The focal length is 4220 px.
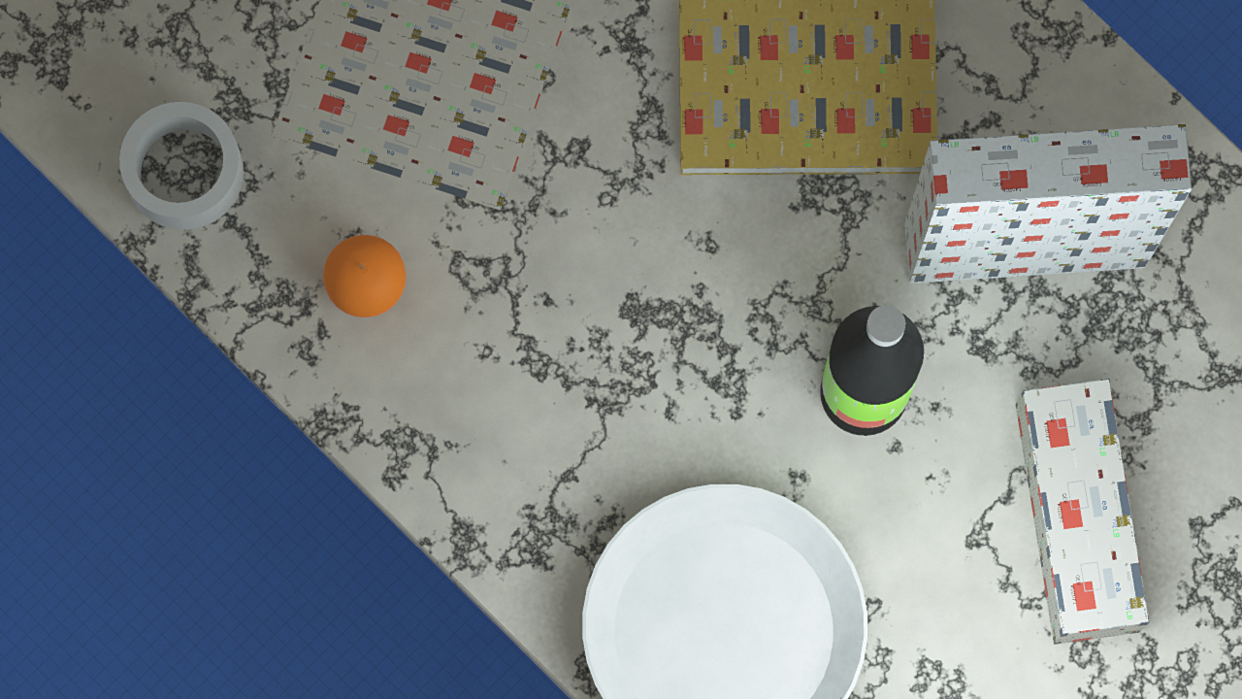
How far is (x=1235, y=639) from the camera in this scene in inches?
141.25

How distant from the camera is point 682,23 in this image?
3664 millimetres

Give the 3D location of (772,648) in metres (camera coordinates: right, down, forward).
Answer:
(0.129, 0.253, 3.582)

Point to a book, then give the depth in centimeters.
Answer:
[806,86], 365.3 centimeters

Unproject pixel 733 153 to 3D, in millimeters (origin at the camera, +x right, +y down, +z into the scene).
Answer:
(97, -169, 3642)

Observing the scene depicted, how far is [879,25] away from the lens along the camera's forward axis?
3.66 meters

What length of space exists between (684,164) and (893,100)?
0.621 feet

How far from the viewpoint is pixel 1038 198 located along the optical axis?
10.993 feet

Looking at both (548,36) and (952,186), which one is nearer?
(952,186)

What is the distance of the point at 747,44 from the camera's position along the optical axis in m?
3.66

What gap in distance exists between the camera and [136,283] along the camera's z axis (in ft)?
14.32

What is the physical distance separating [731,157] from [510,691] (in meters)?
0.85

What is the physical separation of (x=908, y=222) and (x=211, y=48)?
2.059ft

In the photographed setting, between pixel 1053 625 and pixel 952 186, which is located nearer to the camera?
pixel 952 186

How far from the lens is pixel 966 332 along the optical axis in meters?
3.64

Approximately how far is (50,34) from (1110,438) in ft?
3.23

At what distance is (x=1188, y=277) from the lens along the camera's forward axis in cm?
364.7

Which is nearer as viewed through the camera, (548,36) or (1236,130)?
(548,36)
